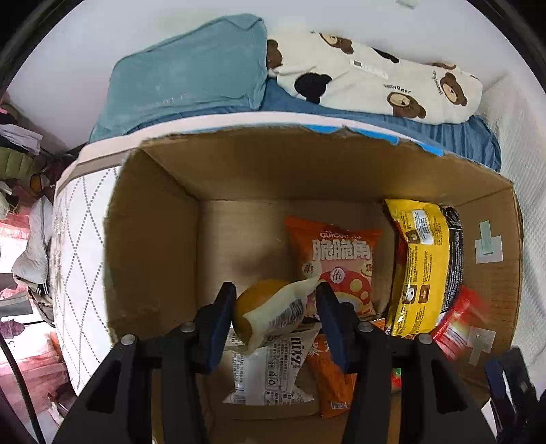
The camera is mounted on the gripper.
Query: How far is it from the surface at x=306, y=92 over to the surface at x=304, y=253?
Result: 63.9 centimetres.
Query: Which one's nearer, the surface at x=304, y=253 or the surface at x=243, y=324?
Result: The surface at x=243, y=324.
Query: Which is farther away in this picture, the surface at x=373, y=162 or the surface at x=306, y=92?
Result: The surface at x=306, y=92.
